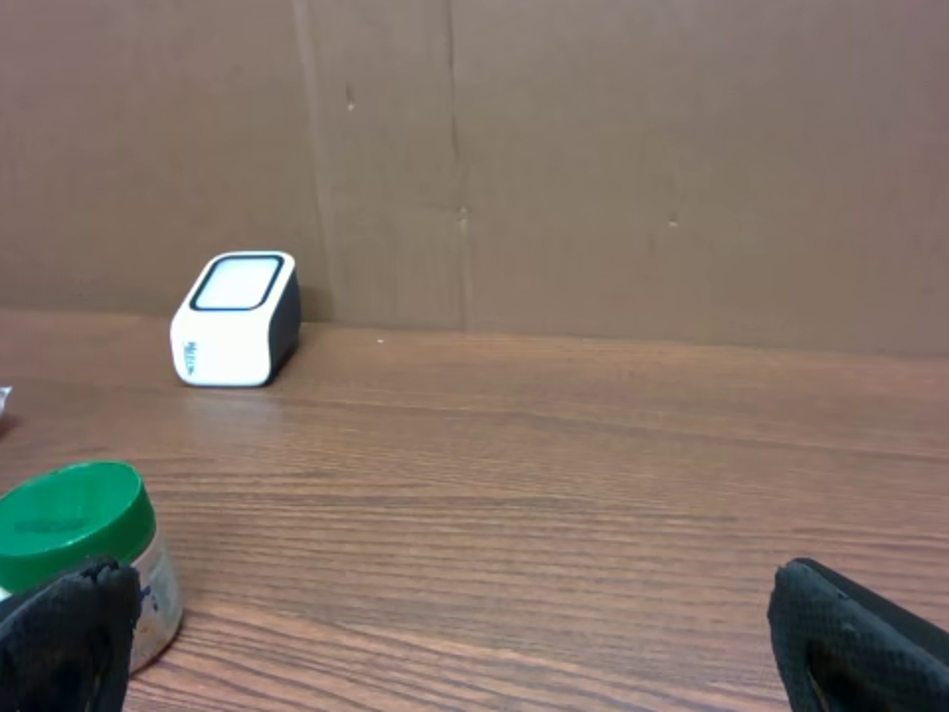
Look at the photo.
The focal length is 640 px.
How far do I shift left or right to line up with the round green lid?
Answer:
left by 6.8 in
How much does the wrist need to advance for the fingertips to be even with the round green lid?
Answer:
about 5.9 in
